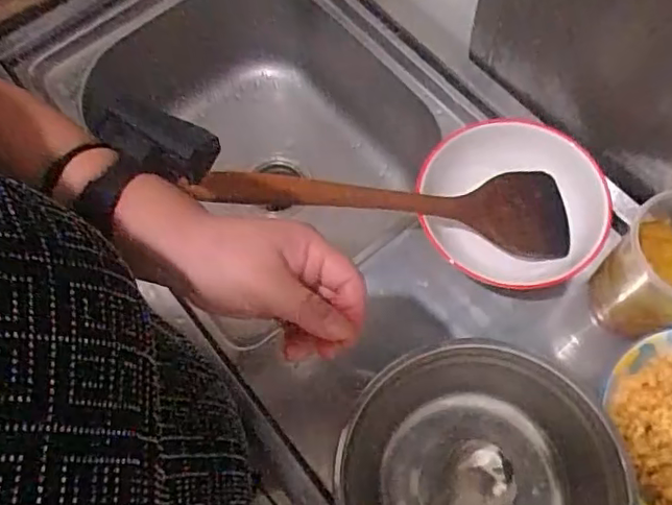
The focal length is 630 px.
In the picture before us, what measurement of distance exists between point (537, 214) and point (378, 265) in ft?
0.553

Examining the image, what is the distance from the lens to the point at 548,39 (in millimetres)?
642

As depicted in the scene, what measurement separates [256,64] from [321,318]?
0.636 meters

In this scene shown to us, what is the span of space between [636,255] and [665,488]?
0.192 metres

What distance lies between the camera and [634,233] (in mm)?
541

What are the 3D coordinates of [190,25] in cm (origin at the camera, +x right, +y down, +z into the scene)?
(-20.3, -31.7, 87.3)

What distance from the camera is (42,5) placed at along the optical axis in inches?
28.77

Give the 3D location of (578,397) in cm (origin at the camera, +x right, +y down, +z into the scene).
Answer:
(20.0, 11.9, 51.6)

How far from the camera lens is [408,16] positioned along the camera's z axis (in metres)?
0.733

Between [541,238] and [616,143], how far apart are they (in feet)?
0.406

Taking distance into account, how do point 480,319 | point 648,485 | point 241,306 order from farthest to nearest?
point 480,319 > point 648,485 > point 241,306

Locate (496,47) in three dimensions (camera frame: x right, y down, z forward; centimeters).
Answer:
(17.7, -22.6, 68.9)

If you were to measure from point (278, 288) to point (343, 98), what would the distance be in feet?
1.873

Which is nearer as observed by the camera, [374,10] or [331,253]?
[331,253]

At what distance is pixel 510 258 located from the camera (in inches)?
24.06

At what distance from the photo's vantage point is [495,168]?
0.648 meters

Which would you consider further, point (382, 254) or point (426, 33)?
point (426, 33)

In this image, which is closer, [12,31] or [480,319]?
[480,319]

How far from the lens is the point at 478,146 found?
63.4 centimetres

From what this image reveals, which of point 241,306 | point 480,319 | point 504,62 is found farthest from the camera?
point 504,62

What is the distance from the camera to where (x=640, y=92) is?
58.6cm

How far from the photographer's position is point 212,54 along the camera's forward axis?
0.904m

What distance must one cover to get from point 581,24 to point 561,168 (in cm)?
13.7
